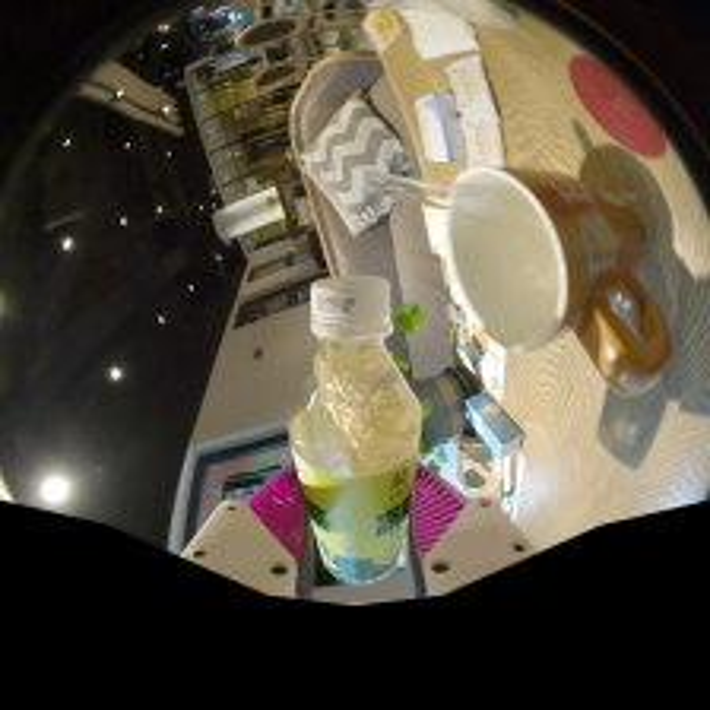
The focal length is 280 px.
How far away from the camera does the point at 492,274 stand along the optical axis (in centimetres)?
13.7

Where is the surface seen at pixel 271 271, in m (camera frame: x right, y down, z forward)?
(-1.666, -1.602, 5.045)

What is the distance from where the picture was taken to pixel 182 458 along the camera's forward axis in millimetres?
1763

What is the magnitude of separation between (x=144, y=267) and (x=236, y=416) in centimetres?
220.3

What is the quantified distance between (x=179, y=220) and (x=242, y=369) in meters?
2.89

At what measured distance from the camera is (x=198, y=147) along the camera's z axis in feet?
11.30

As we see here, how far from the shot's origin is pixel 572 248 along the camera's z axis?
0.07m

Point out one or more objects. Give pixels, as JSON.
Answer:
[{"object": "bottle", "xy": [356, 445]}]

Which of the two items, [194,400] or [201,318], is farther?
[201,318]

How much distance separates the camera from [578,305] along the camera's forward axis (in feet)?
0.26

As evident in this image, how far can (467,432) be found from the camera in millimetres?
493

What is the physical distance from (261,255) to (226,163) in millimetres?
2299

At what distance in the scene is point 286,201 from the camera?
3717mm

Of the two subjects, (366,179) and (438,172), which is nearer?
(438,172)

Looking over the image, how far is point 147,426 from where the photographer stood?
1.87m

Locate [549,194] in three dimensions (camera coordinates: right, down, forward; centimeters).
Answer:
(7.2, -5.9, 6.9)

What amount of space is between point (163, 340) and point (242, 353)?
1.00 metres

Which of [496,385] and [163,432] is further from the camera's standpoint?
[163,432]
